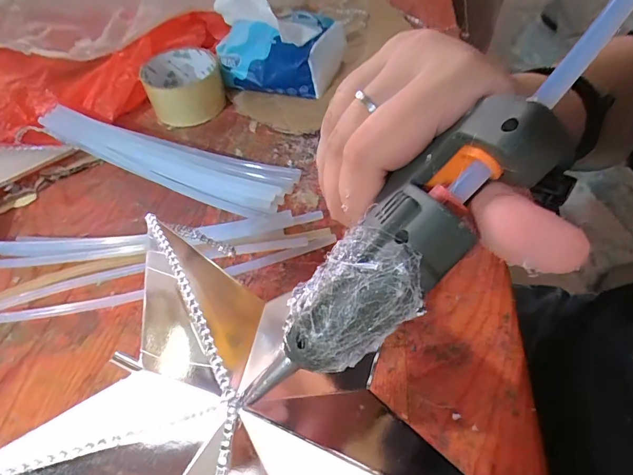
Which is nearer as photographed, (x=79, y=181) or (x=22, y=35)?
(x=79, y=181)

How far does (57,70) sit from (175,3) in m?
0.14

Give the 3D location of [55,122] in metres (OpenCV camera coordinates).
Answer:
(-0.263, -0.116, 0.398)

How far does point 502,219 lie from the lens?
11.9cm

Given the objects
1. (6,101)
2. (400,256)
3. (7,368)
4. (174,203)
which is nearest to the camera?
(400,256)

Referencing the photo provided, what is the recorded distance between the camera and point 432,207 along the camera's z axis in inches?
4.66

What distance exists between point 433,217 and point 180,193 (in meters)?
0.29

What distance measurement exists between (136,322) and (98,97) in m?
0.27

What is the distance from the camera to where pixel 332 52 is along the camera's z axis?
1.373 ft

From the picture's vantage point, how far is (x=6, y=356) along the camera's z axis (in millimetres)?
284

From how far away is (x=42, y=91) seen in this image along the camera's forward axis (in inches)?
16.23

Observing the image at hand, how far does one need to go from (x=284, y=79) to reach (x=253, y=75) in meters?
0.03

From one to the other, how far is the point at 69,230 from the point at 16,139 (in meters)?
0.12

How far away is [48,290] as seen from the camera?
311 mm

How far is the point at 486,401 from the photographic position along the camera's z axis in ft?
0.81

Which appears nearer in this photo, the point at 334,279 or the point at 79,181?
the point at 334,279

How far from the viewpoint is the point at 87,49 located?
0.41m

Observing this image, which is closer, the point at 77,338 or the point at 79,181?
the point at 77,338

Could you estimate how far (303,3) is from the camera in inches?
21.40

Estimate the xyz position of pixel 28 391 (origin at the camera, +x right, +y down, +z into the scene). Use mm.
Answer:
(-195, 104, 267)

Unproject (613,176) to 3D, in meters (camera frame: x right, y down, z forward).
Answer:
(0.258, -0.053, 0.344)

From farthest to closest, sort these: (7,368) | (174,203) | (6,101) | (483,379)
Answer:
(6,101) > (174,203) > (7,368) > (483,379)

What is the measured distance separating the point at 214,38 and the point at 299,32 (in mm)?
140
